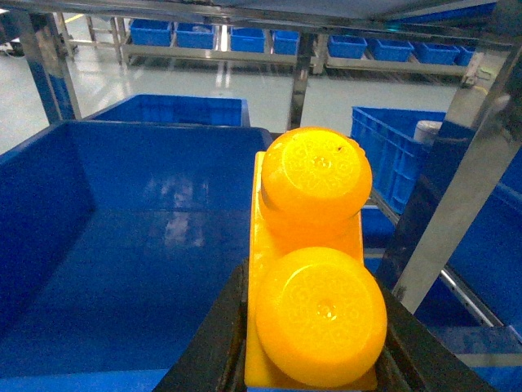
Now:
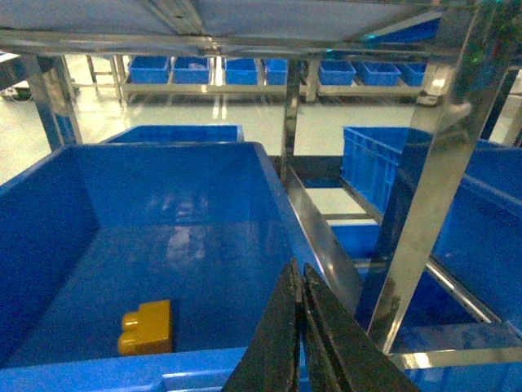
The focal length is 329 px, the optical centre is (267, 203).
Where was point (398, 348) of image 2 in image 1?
hidden
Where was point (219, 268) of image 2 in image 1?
[218, 257]
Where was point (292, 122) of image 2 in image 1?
[300, 97]
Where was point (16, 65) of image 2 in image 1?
[7, 23]
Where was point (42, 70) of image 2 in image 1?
[35, 29]
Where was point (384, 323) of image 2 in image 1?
hidden
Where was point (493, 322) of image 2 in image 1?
[495, 325]
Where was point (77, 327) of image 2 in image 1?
[70, 315]
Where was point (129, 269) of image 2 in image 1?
[125, 253]
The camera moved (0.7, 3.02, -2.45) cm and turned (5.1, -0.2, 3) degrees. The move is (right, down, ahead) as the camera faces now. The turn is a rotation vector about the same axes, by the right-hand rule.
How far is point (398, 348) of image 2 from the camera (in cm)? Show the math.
In image 1: hidden, so can't triangulate
Estimated depth ≈ 41.1 cm
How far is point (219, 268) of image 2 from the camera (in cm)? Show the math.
In image 1: (218, 257)
Lens distortion: small
Corrected for the turn = (218, 257) rotated by (-5.1, 0.2, -3) degrees = (222, 290)
Shift in y = 290 − 268 = 22 px
Pixels from centre = 290 − 203 = 87 px
Depth = (focal length × move down − pixels from centre × move ahead) ÷ shift = (329 × 3.02 − 87 × (-2.45)) ÷ 22 = (993.58 − (-213.15)) ÷ 22 = 1206.73 ÷ 22 = 54.9 cm
